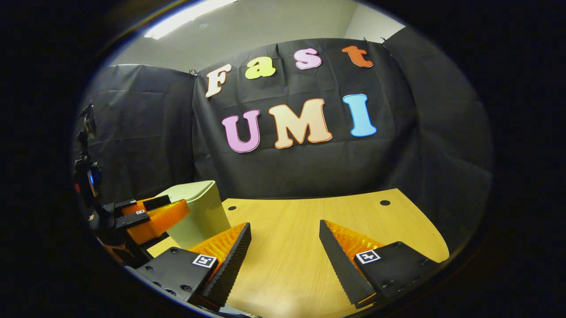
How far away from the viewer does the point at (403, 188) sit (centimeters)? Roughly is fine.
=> 68
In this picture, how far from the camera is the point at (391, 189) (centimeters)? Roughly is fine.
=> 65
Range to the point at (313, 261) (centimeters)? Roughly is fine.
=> 35
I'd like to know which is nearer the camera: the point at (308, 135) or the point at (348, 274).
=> point at (348, 274)
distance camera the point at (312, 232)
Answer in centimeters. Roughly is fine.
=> 49
